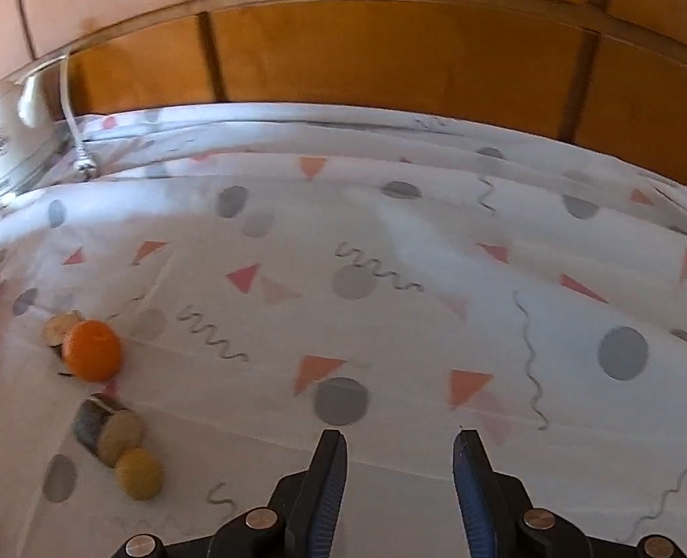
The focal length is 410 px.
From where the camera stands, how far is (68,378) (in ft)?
0.762

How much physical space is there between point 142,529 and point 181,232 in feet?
0.751

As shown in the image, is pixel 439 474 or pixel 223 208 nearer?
pixel 439 474

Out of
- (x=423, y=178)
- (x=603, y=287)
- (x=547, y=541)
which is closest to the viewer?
(x=547, y=541)

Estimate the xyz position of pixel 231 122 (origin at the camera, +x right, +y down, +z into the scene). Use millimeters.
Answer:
(-124, -171, 410)

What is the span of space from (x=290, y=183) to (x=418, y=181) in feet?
0.333

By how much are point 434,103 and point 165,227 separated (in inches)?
10.77

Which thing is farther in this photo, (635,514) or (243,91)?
(243,91)

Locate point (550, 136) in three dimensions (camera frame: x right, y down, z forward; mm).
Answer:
(195, -147, 345)

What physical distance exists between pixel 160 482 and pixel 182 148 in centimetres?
34.5

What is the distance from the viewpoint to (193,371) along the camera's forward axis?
0.760ft

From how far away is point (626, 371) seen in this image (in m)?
0.180

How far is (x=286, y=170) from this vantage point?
32.1 centimetres

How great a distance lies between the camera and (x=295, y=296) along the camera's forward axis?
26.5 cm

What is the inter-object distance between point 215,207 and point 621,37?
1.255 feet

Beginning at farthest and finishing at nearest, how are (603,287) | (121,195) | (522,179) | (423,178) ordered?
(121,195) > (522,179) > (423,178) > (603,287)

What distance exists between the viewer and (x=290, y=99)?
41.7cm

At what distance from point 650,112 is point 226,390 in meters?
0.418

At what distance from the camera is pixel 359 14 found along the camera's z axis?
0.327m

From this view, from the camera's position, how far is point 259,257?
0.293 metres

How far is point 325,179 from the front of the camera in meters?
0.311

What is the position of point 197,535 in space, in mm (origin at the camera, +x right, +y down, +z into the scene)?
(-78, 123, 164)

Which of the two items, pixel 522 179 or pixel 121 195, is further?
pixel 121 195
